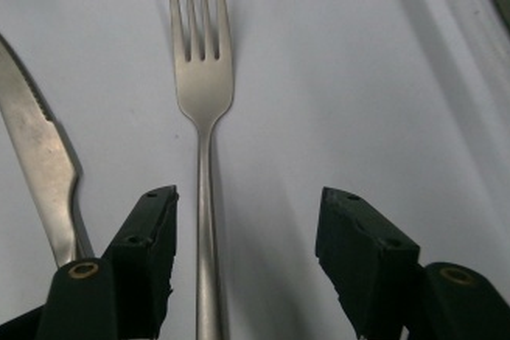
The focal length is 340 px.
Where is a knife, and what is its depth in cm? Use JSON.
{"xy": [31, 140], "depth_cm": 13.9}
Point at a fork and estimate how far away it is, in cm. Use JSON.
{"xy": [204, 76], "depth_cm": 13.7}
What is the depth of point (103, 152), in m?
0.138
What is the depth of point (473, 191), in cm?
12.2
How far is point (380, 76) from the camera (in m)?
0.130
